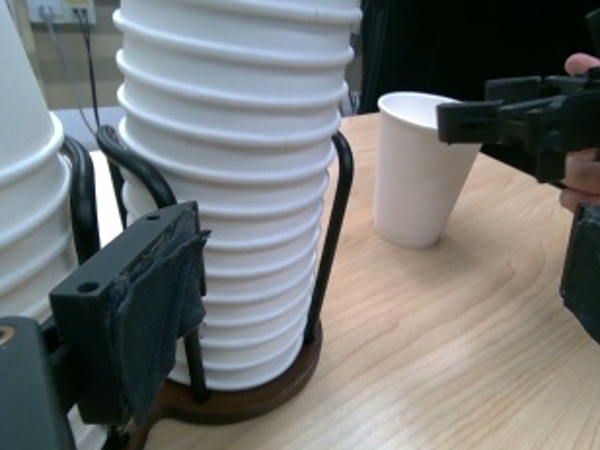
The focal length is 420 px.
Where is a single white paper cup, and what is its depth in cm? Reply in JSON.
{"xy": [419, 166], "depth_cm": 31.0}
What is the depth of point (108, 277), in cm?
6.8
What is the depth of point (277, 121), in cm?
14.3
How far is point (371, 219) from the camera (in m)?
0.39
